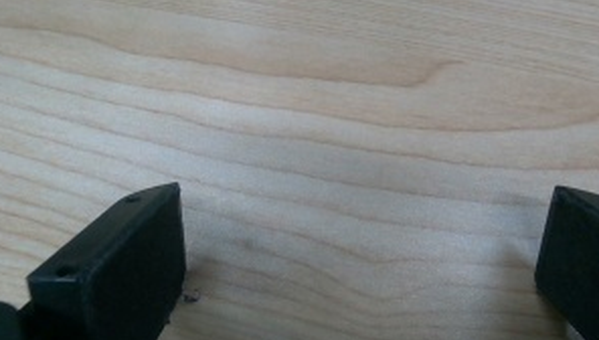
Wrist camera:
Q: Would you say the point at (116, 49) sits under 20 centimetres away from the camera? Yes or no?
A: yes
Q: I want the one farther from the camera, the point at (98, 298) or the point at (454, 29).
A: the point at (454, 29)
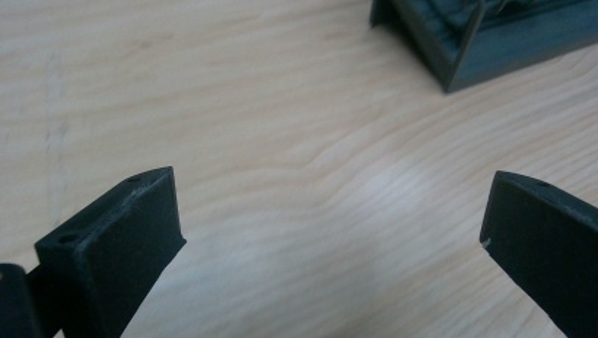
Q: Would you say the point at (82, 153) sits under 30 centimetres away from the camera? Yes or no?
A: yes
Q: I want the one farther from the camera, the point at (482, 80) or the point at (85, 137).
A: the point at (482, 80)
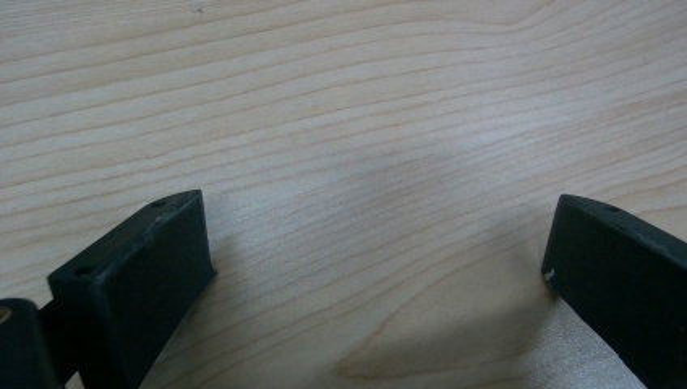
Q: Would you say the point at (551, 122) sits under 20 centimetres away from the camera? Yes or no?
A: yes
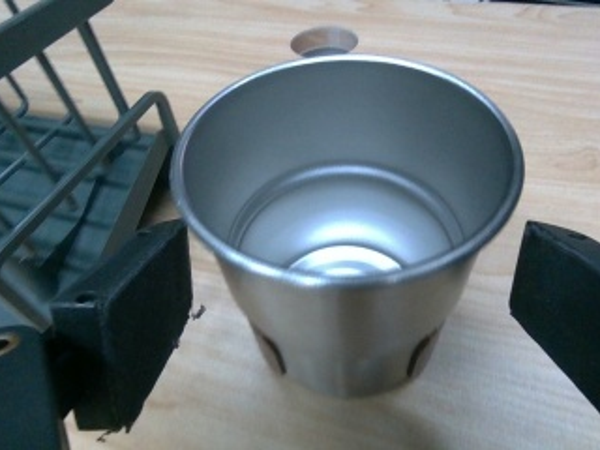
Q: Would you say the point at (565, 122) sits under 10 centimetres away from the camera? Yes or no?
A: no
